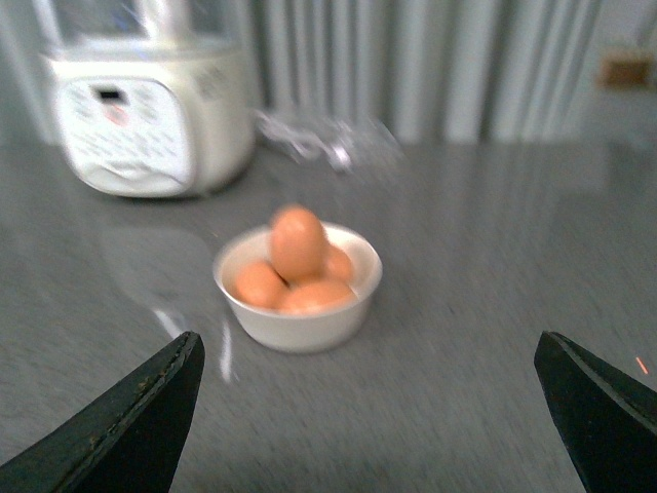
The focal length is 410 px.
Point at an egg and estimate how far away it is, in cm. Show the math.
Pixel: (298, 240)
Endpoints: (270, 243), (327, 243)
Apparent span = 327 - 270 = 57 px
Real span: about 3.9 cm
Distance = focal length * real span / apparent span = 410 * 3.9 / 57 = 28.1 cm
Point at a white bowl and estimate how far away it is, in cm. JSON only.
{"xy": [322, 331], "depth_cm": 24.3}
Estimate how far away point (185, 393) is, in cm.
9.0
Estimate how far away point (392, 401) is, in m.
0.228
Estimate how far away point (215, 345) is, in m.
0.259
